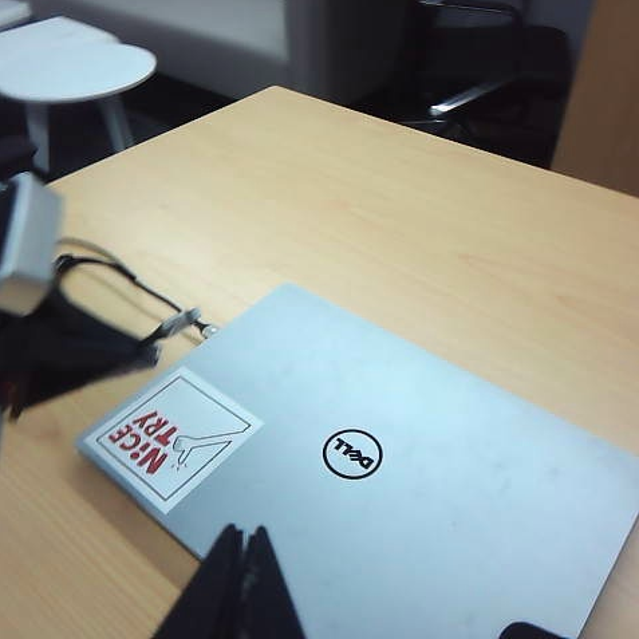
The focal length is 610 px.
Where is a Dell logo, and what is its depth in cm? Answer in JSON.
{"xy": [352, 454], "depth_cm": 41.0}
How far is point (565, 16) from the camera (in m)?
2.16
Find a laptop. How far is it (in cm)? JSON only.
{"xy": [429, 505], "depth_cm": 38.0}
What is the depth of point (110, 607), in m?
0.36
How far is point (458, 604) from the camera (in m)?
0.34
